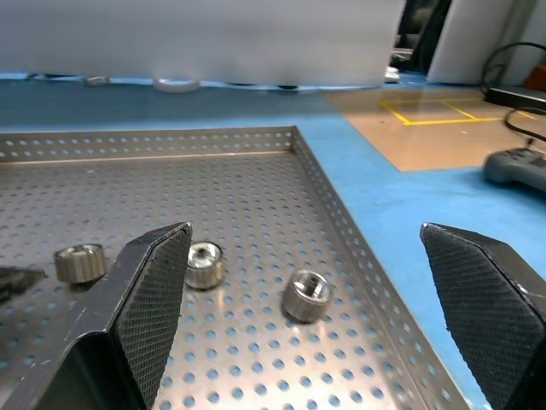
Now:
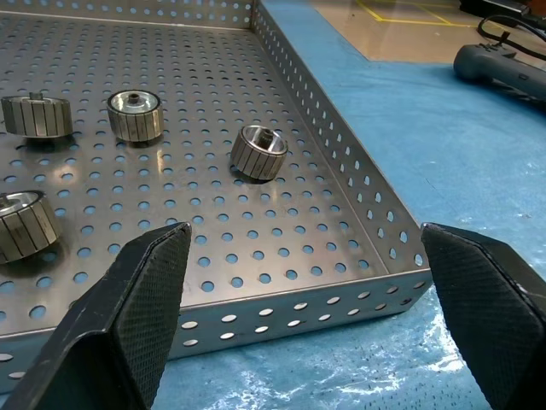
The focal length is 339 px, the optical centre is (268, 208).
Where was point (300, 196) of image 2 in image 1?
[346, 337]
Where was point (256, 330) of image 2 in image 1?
out of view
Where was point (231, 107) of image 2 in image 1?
[280, 240]
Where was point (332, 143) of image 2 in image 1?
[371, 281]
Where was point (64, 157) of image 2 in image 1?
hidden
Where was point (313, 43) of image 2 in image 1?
[348, 159]
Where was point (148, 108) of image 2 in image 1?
[213, 260]
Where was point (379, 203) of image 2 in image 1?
[419, 353]
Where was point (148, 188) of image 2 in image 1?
[214, 334]
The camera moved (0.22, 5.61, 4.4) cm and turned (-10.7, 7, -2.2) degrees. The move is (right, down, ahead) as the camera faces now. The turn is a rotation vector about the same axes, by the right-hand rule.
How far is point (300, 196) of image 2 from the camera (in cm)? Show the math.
In image 1: (346, 337)
Lens distortion: small
Corrected for the turn = (346, 337) rotated by (10.7, -7, 2.2) degrees = (297, 269)
Disparity in y = 269 - 196 = 73 px
Pixels from centre = 269 - 208 = 61 px
Depth = (focal length × move down - pixels from centre × move ahead) / disparity = (339 × 5.61 - 61 × 4.4) / 73 = (1901.79 - 268.4) / 73 = 1633.39 / 73 = 22.4 cm
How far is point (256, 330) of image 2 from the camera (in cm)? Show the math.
In image 1: out of view, so can't triangulate
Estimated depth ≈ 14.1 cm
